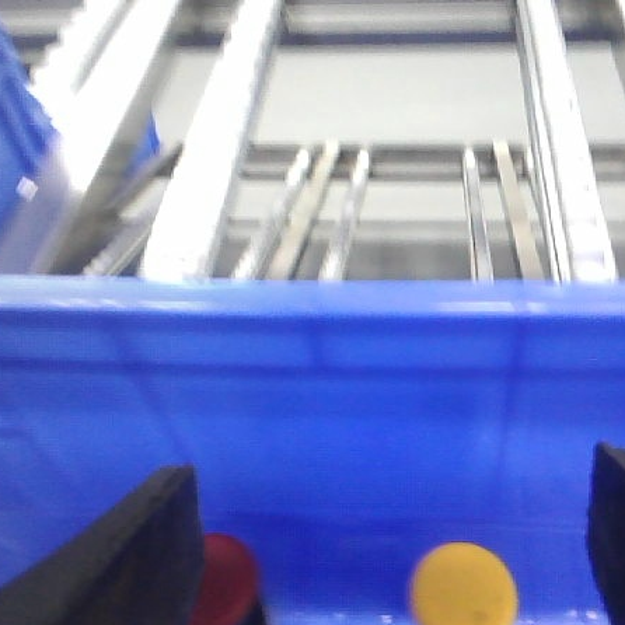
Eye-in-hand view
> If the yellow round domed push-button cap at pixel x=463, y=594 and the red button at pixel x=230, y=582 got mixed up and traded places, where would the red button at pixel x=230, y=582 sit relative to the yellow round domed push-button cap at pixel x=463, y=594 afterward, right or left?
Right
> Which is nearer the right edge of the frame, the yellow round domed push-button cap at pixel x=463, y=594 or the red button at pixel x=230, y=582?
The yellow round domed push-button cap
